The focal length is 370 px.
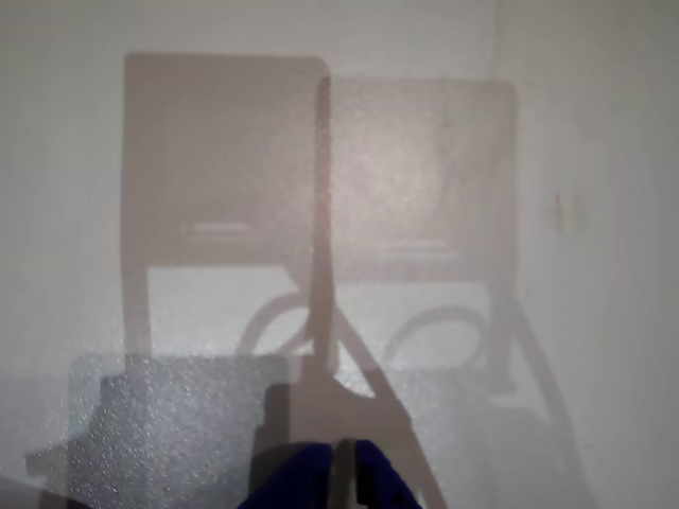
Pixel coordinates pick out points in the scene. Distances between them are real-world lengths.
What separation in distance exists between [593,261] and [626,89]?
2.48 inches

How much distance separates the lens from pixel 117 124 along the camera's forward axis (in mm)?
112

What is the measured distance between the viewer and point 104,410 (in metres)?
0.109

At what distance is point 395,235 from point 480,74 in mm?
64

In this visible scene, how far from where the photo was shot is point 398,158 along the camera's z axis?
4.72 inches

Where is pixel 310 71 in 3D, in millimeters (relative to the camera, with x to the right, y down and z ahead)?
(-9, -60, 118)

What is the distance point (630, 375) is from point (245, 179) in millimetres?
146

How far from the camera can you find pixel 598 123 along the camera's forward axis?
128 millimetres

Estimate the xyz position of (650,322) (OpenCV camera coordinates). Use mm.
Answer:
(109, 22, 128)

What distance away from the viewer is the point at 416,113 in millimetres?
121

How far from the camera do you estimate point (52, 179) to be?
0.360 ft

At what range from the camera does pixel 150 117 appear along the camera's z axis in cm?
11.2

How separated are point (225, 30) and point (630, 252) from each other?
154mm

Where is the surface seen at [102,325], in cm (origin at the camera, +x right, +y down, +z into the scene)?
(-7.0, 1.9, 11.0)

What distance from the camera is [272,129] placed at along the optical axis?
116 millimetres

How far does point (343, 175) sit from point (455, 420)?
0.287 ft

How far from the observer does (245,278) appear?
0.114 m

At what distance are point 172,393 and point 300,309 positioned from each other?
4.6cm
